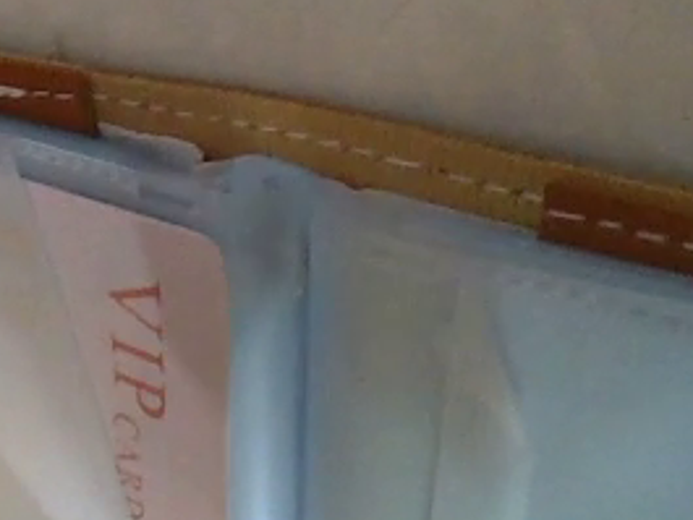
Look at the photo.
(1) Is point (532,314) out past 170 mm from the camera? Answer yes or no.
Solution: no
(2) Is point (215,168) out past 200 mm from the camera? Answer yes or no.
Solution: no
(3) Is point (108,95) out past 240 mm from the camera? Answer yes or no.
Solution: no
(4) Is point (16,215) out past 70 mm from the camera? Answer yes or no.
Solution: yes
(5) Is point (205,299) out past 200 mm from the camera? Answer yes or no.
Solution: no
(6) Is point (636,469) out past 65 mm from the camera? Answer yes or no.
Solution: yes
